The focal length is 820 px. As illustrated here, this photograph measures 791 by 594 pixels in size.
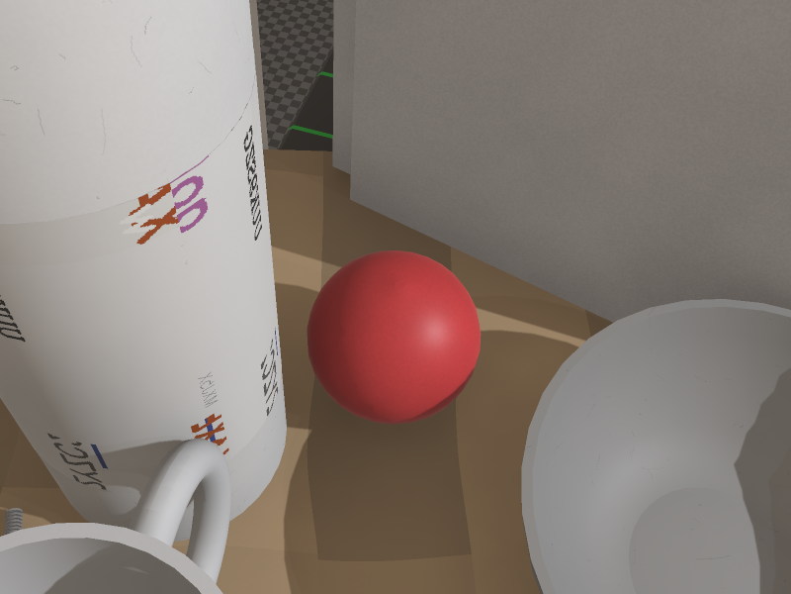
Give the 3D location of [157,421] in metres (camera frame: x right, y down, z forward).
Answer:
(-0.056, 0.029, 0.194)

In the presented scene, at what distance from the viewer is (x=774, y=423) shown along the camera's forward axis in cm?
27.4

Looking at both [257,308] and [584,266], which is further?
[584,266]

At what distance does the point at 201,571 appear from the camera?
155 mm

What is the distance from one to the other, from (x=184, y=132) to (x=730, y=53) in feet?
0.497

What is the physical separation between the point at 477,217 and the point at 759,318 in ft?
0.345

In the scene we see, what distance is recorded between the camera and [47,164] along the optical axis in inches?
4.92

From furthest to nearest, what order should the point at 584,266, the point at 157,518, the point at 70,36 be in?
the point at 584,266 → the point at 157,518 → the point at 70,36

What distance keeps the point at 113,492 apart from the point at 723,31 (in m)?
0.202

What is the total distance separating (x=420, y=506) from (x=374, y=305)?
0.231 feet

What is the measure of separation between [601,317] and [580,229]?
1.73 inches

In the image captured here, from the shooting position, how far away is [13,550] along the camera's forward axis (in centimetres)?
15.6

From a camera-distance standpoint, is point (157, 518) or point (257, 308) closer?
point (157, 518)

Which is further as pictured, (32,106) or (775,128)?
(775,128)

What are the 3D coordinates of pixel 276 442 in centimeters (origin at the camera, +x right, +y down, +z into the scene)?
(-3.7, 4.5, 25.8)

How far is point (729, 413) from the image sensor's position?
0.276m

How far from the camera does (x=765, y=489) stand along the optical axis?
273 mm

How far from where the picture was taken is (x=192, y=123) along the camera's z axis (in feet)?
0.447

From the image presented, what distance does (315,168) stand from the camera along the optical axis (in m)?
0.352

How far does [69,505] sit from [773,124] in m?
0.237

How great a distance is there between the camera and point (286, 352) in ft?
0.976

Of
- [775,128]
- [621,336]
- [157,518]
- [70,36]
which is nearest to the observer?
[70,36]

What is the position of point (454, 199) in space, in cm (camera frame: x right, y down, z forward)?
(2.2, -3.7, 31.1)
